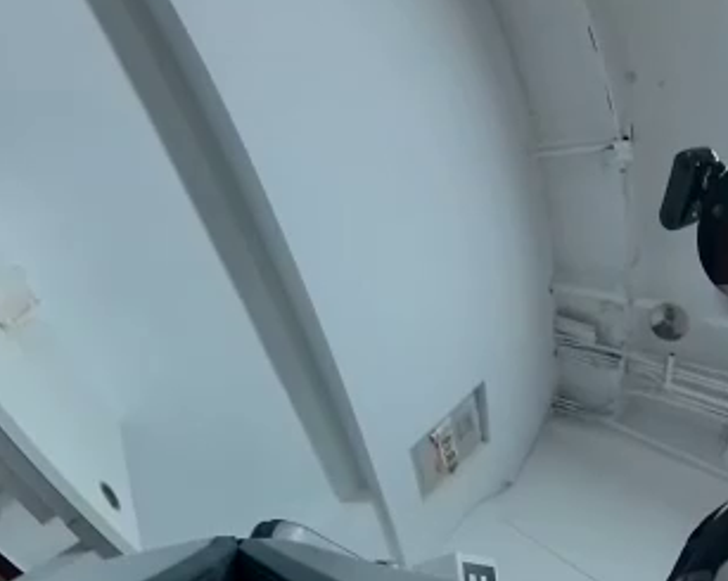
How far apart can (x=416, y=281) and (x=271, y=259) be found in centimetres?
55.7

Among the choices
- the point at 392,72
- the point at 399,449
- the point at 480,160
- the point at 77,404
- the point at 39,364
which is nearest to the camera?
the point at 39,364

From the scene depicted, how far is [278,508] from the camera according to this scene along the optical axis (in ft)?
4.116

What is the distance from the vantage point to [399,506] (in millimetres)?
1529

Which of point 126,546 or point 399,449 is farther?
point 399,449

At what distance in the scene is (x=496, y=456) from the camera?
2058mm

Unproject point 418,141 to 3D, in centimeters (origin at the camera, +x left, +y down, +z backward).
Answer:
(-21.8, -54.9, -138.6)

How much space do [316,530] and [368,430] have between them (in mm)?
580

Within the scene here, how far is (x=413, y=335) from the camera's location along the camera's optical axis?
1430mm

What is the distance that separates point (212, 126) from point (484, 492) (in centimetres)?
230.3

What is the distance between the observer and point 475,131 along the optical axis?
1.628 metres

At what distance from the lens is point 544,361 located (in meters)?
2.285

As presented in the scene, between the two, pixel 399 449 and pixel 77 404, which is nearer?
pixel 77 404

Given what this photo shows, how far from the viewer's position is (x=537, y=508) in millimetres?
1968

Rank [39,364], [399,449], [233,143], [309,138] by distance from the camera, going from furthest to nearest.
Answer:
[399,449]
[309,138]
[233,143]
[39,364]

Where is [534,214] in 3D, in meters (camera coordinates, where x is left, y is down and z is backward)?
(-0.916, -0.413, -2.012)

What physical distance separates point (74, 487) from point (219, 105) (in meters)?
0.970

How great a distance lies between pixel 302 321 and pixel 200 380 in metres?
0.394

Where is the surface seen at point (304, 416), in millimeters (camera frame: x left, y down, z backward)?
(204, 466, -1284)

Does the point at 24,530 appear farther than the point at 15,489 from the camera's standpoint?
Yes

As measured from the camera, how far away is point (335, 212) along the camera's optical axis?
1.146 m

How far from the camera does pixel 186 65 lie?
88.5 cm

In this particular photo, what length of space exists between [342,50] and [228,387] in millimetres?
1174
